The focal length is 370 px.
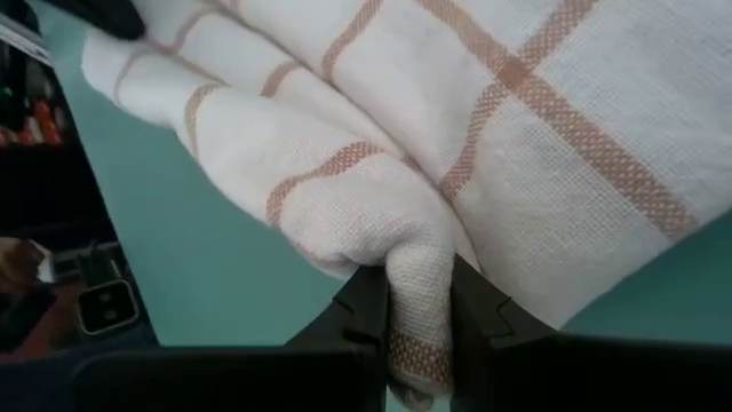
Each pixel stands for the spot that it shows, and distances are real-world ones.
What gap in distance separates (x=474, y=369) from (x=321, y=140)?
75mm

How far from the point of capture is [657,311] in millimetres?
111

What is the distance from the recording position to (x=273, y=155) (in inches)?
4.62

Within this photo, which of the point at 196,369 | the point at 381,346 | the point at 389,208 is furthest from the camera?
the point at 389,208

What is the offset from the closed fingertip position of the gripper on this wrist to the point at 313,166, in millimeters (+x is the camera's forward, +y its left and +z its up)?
(1, 27, 31)

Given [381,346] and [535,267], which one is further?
[535,267]

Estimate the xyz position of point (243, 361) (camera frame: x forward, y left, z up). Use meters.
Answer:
(0.035, 0.012, -0.015)

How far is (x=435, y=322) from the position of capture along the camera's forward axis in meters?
0.082

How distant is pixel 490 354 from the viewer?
59mm

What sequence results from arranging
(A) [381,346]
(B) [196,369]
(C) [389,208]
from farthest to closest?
(C) [389,208], (A) [381,346], (B) [196,369]

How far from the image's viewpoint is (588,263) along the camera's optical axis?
0.099m

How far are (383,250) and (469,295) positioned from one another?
2.3 cm

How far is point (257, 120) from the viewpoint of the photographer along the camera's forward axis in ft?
0.407

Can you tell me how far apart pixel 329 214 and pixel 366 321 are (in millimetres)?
36

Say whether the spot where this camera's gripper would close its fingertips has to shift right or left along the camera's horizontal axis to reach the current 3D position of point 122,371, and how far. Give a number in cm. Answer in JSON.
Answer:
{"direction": "left", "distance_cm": 3.4}

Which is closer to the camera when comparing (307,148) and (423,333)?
(423,333)

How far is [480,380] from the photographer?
0.063 meters

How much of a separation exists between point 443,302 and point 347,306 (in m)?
0.022

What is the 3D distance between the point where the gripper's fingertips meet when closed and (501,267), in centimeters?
2.9

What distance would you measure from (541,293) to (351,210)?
61mm

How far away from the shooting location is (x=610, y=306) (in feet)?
0.386

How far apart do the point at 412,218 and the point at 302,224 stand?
0.101 ft

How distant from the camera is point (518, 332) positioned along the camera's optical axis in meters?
0.062

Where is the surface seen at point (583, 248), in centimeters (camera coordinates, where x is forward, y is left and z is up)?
(9.8, -5.7, -1.1)

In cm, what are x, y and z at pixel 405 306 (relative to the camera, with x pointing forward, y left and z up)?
(8.3, -0.8, -2.2)
